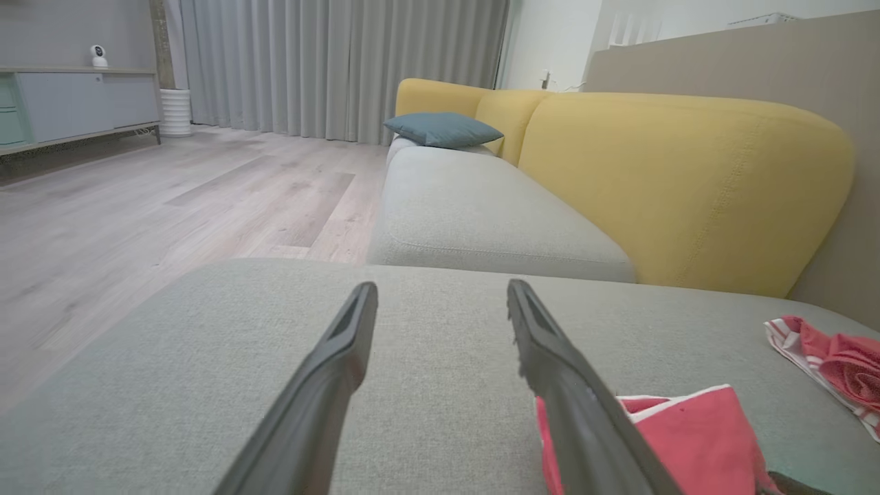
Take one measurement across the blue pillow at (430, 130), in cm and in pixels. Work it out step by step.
Actual size ≈ 55.8 cm
Edge pixels: (392, 130), (497, 130)
Size in the image = 497 − 392 = 105 px
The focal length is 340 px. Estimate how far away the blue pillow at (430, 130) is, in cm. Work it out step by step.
Depth = focal length × actual size / size in the image = 340 × 55.8 / 105 = 180.7 cm
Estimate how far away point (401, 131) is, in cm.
177.7
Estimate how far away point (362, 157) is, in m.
2.89
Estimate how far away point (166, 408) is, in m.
0.23
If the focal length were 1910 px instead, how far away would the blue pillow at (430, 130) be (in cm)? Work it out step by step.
Depth = focal length × actual size / size in the image = 1910 × 55.8 / 105 = 1015.0 cm
